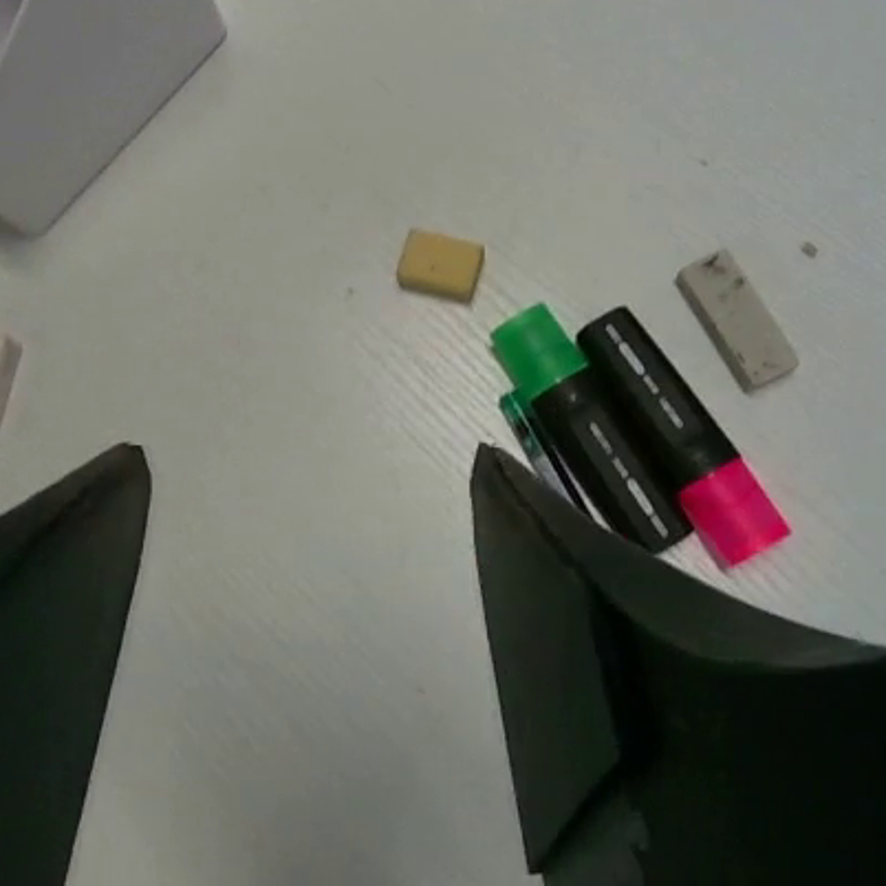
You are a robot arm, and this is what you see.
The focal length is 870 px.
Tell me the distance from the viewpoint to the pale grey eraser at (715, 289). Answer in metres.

I'd say 0.337 metres.

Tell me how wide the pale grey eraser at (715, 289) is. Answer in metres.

0.024 metres or so.

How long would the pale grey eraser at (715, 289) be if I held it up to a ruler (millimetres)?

I'd put the pale grey eraser at (715, 289) at 54 millimetres.

